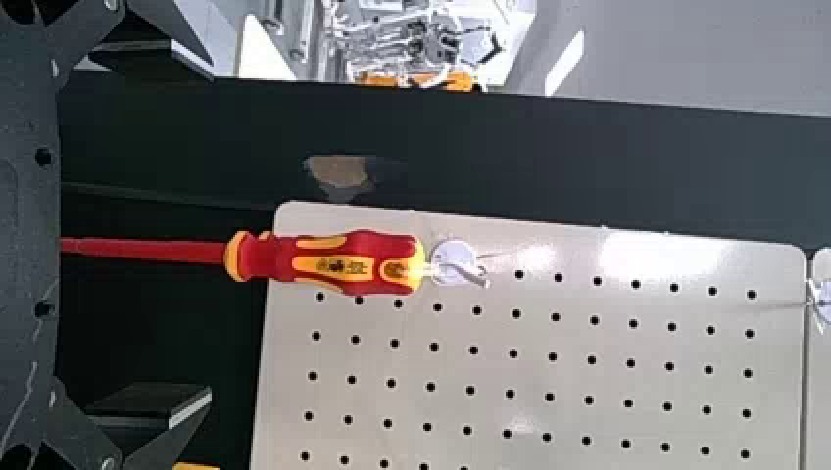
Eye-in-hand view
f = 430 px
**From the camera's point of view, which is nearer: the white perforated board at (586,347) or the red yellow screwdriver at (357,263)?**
red yellow screwdriver

